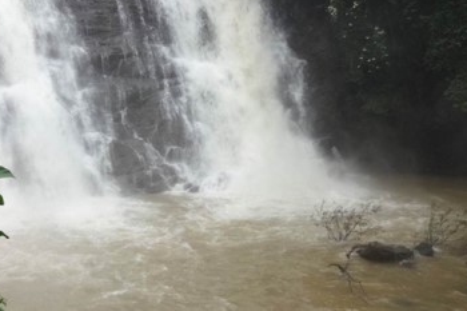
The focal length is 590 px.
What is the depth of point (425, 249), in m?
8.492
